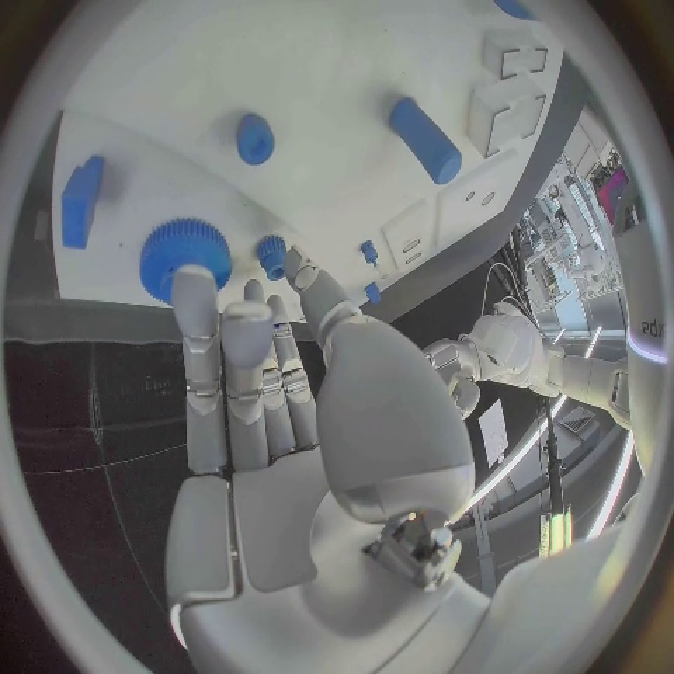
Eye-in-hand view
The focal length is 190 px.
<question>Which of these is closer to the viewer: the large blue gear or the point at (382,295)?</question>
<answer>the large blue gear</answer>
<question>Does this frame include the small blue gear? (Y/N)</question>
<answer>Y</answer>
